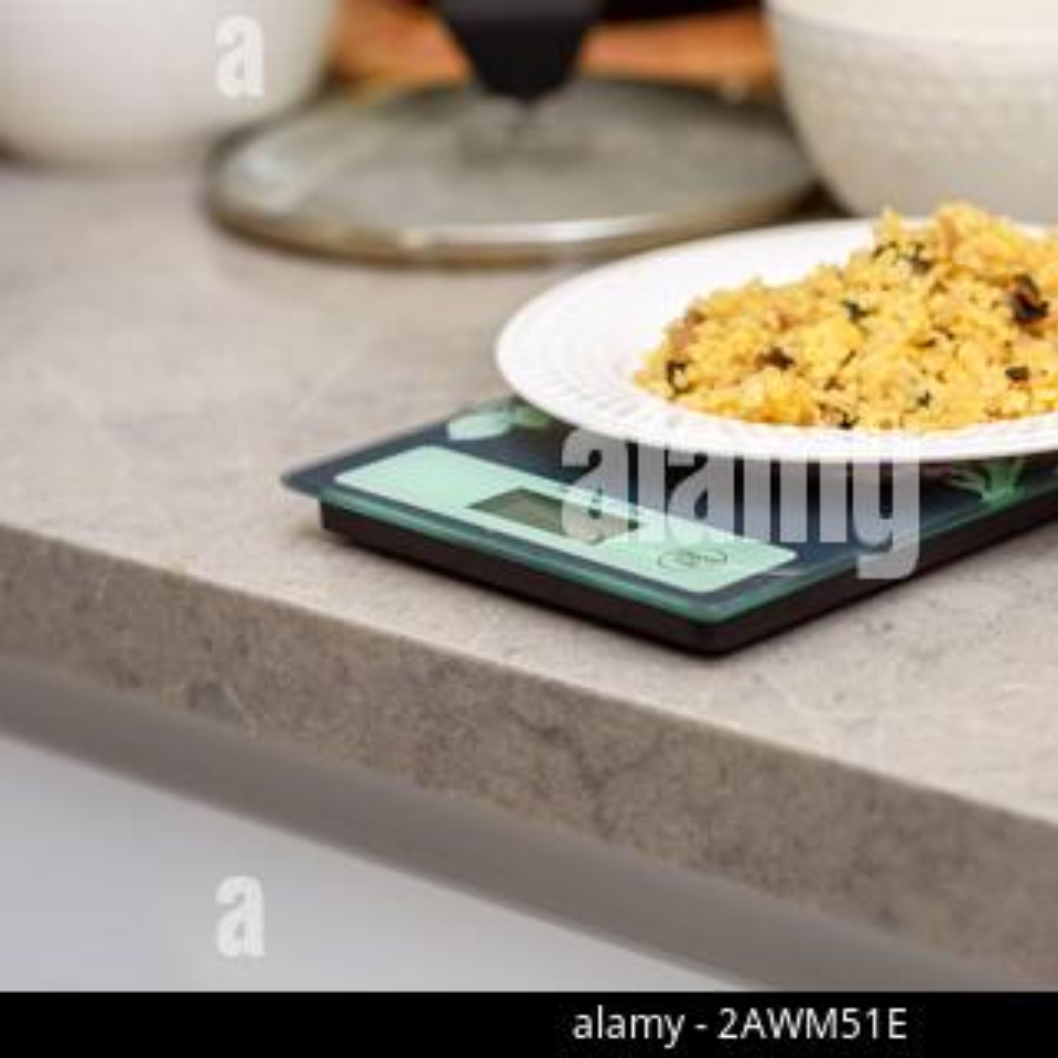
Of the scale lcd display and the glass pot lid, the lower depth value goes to the scale lcd display.
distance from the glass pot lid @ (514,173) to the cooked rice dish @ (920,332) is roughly 0.34 meters
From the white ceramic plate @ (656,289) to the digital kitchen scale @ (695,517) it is 0.14 meters.
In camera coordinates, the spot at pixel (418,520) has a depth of 1.09 meters.
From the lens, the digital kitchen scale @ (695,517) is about 1.08 meters away.
